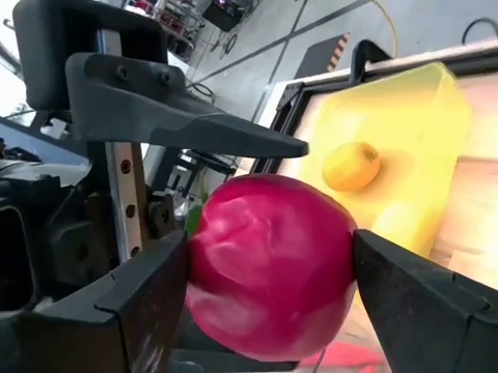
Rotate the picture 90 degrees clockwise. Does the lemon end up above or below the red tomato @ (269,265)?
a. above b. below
b.

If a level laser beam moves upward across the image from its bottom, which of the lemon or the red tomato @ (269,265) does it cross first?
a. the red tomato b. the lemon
a.

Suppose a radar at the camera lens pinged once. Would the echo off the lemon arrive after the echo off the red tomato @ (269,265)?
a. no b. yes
b.

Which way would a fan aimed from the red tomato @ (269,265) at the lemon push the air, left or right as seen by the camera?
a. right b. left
a.

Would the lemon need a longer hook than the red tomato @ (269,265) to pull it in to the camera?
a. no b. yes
b.

